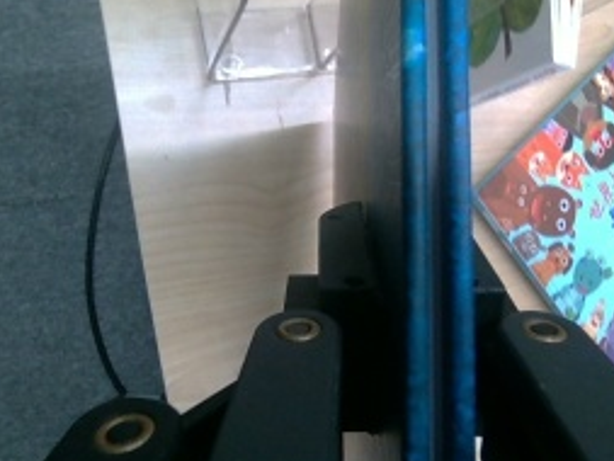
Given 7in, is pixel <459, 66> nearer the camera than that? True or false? True.
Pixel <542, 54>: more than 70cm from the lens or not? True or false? False.
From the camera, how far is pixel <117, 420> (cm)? 6.2cm.
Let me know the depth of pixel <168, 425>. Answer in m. 0.061m.
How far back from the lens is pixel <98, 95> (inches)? 37.4in.
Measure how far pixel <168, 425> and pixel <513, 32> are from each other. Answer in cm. 31.7cm.
